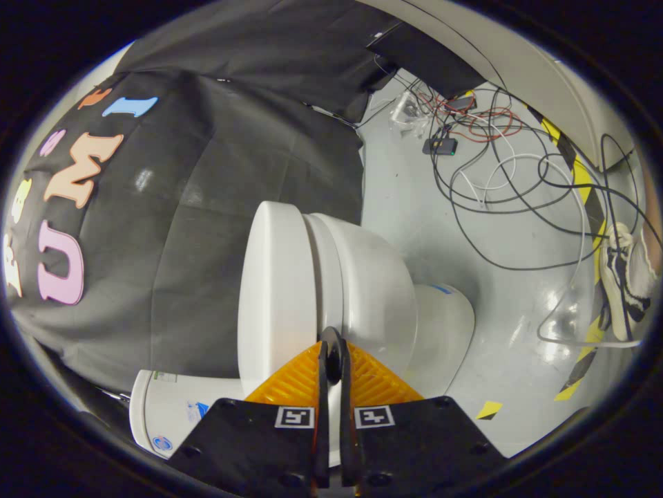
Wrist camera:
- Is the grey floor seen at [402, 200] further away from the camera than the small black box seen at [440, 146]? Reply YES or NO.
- YES
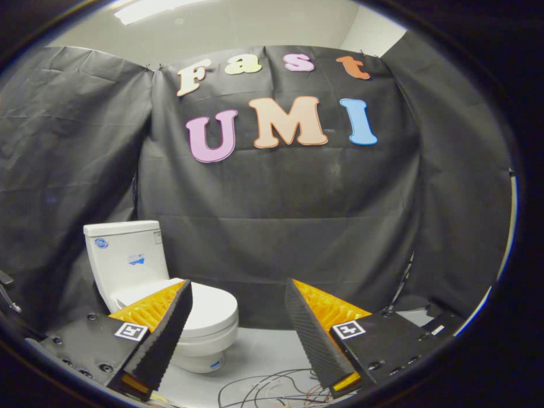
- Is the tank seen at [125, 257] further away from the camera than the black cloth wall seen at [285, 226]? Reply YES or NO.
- NO
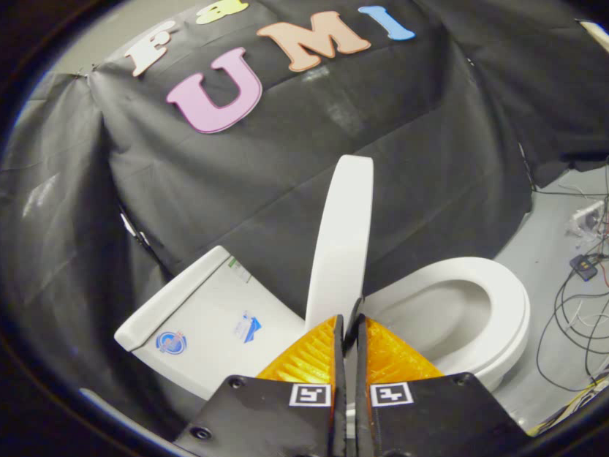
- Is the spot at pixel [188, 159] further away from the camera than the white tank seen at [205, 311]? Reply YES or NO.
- YES
